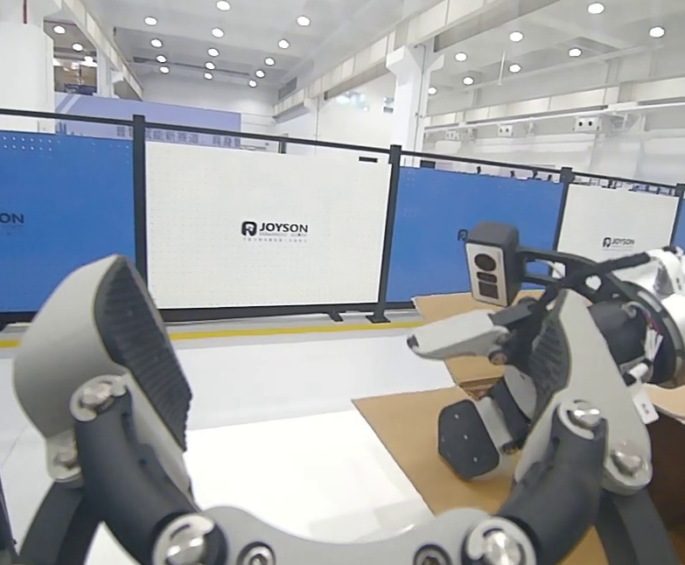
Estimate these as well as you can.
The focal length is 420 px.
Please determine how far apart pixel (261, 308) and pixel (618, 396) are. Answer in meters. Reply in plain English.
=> Measured in 3D, the distance from pixel (261, 308) to pixel (618, 396) is 2.55 m.
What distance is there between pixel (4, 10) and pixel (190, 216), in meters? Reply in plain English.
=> Between pixel (4, 10) and pixel (190, 216), the distance is 4.47 m.
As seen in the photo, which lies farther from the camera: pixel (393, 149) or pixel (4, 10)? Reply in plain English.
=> Of pixel (393, 149) and pixel (4, 10), the one farther from the camera is pixel (4, 10).
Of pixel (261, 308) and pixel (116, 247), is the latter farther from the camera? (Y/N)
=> N
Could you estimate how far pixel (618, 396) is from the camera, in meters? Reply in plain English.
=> Pixel (618, 396) sits 0.09 m from the camera.
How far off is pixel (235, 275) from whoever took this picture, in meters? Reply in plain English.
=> The estimated depth of pixel (235, 275) from the camera is 2.46 m.
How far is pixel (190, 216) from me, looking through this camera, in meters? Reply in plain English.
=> In this image, the depth of pixel (190, 216) is roughly 2.28 m.
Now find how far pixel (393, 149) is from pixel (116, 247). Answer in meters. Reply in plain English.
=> In the real scene, pixel (116, 247) and pixel (393, 149) are separated by 1.66 m, point to point.
